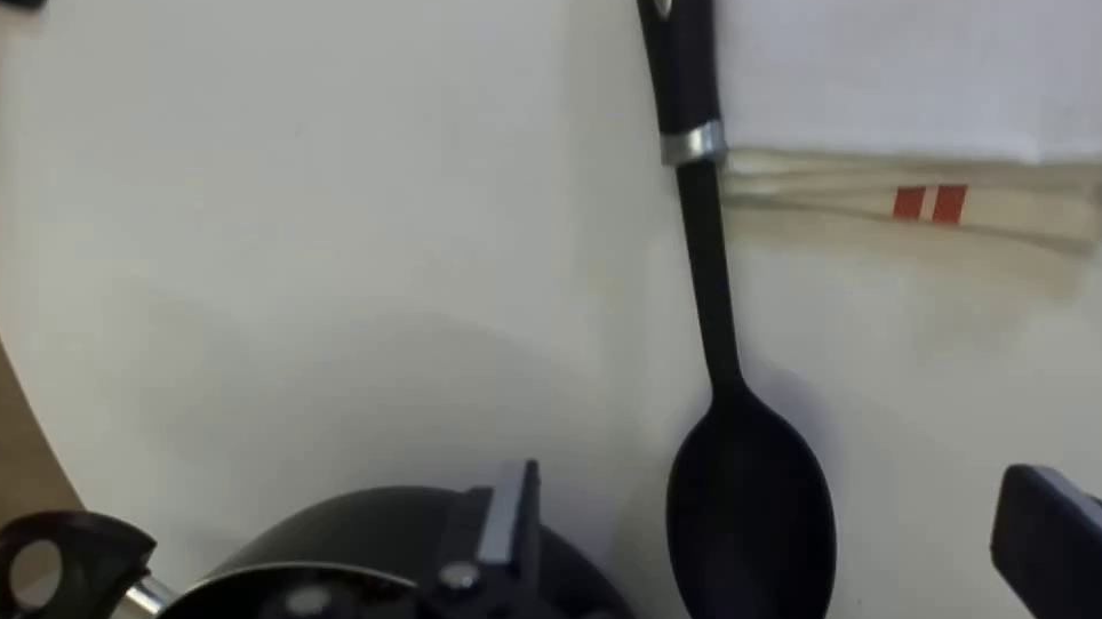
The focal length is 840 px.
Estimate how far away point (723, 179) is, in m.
0.339
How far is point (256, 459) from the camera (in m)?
0.432
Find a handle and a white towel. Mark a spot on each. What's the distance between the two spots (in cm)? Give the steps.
Handle: pixel (679, 32), depth ≈ 31.2 cm
White towel: pixel (974, 106), depth ≈ 30.2 cm
Gap in the image plane ≈ 11.0 cm
Depth gap = 31.2 − 30.2 = 1.0 cm
Total distance = √(gap in the image plane² + depth gap²) = √(11.0² + 1.0²) = 11.0 cm
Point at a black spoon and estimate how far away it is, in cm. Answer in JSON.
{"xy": [750, 512], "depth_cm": 37.1}
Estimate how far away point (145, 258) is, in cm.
41.1
